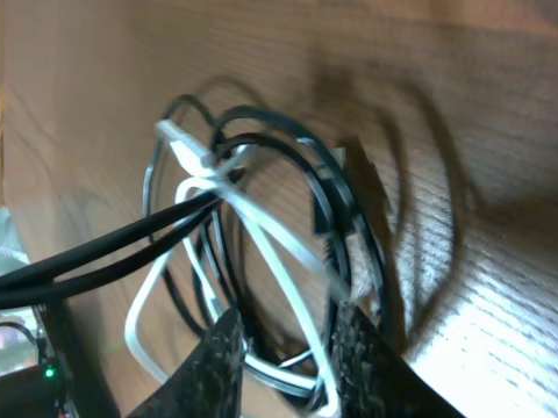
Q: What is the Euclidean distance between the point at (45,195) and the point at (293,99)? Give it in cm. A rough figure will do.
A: 48
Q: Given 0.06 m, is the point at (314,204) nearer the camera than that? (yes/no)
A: no
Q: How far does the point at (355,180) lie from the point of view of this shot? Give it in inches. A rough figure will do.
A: 6
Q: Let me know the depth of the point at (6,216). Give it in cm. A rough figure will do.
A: 85
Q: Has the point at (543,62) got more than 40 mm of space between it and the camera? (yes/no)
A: yes
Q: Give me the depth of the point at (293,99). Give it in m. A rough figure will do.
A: 0.17
